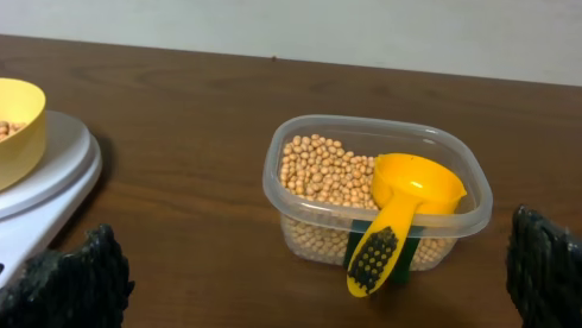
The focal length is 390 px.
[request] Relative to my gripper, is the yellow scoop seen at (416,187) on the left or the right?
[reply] Right.
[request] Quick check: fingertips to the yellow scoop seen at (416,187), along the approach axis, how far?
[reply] 0.165 metres from the fingertips.
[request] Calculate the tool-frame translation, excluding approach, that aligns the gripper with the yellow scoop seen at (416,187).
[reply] You'd move 0.080 metres to the right and 0.089 metres down.
